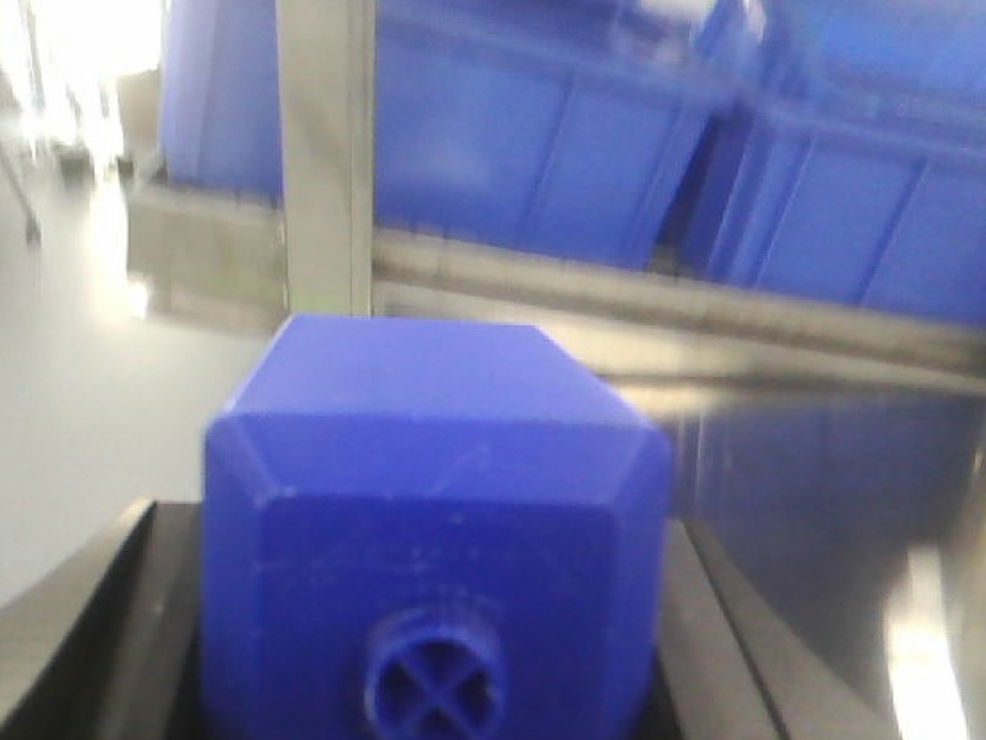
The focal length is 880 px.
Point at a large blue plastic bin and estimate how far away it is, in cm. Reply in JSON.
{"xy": [436, 504], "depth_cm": 7.7}
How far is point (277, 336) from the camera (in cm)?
12.1
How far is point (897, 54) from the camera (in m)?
0.983
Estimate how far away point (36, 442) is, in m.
1.905
